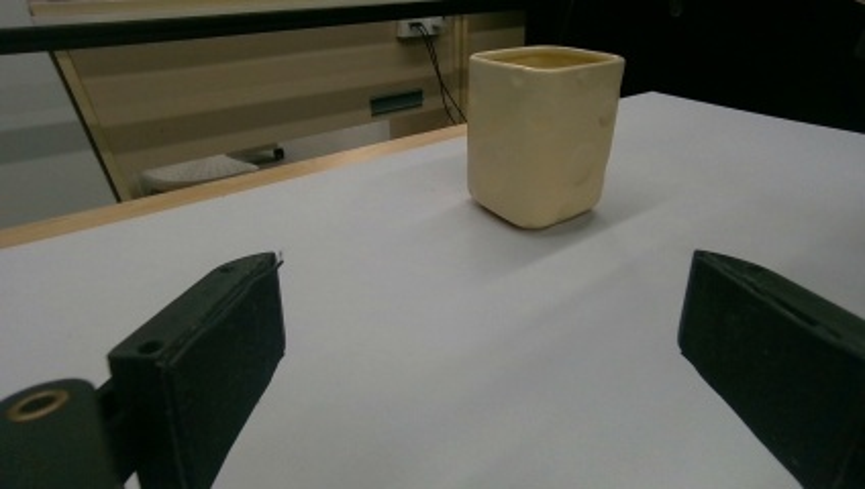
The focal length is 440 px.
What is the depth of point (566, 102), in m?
0.264
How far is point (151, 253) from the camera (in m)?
0.304
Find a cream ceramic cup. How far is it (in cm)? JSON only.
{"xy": [541, 86], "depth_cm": 25.7}
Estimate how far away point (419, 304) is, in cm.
25.0
